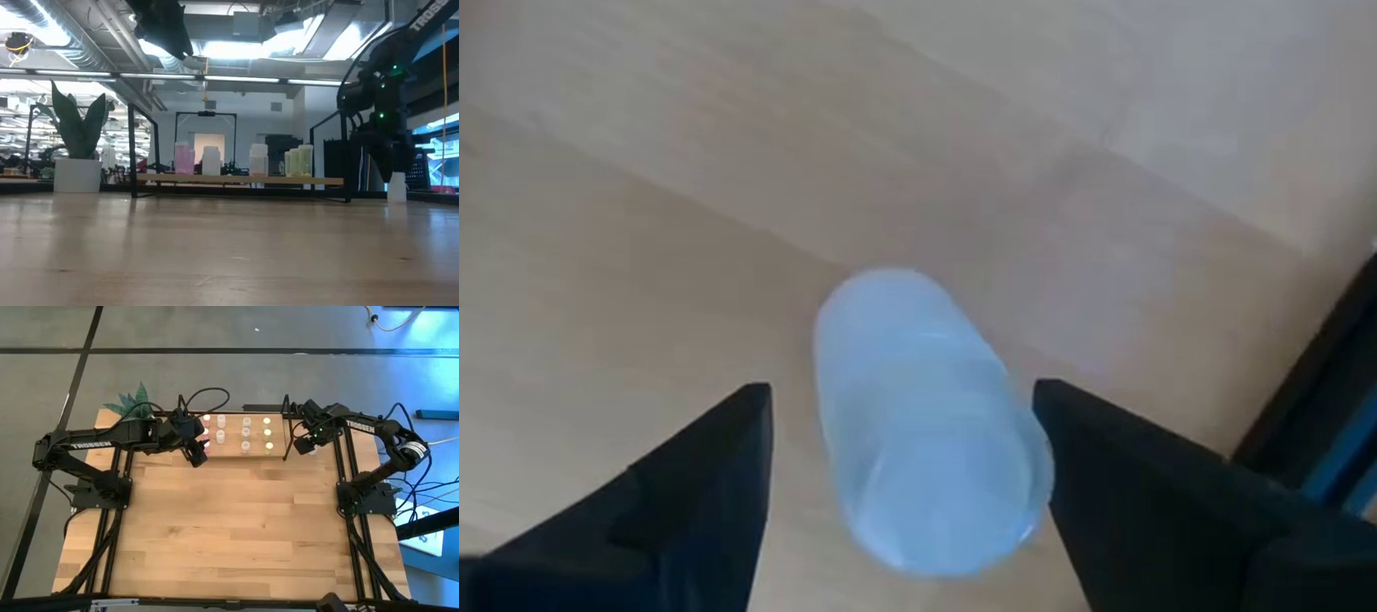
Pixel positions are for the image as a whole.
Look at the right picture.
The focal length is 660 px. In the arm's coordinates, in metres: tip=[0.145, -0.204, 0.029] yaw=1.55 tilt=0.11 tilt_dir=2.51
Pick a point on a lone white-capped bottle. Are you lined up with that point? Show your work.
Lone white-capped bottle: pixel (926, 425)
Spot straight below the gripper: (909, 406)
Gap right in the image ~ 0.000 m
Gap up in the image ~ 0.005 m, after correcting for the viewing angle (in raw pixels, the point is below the landing spot)
Image right, in the arm's axes = (cos(yaw), sin(yaw)) = (cos(1.55), sin(1.55)) = (0.021, 1.000)
Image up, in the arm's axes = (-sin(yaw), cos(yaw)) = (-1.000, 0.021)
Move = gap right * image right + gap up * image up = 0.000 * (0.021, 1.000) + 0.005 * (-1.000, 0.021) = (-0.005, 0.000) m
Goal = tip + move = (0.145, -0.204) + (-0.005, 0.000) = (0.140, -0.204) m
Length of the move = sqrt((-0.005)**2 + 0.000**2) = 0.005 m
Lined up (within 0.02 m)? 0.005 < 0.02, so yes
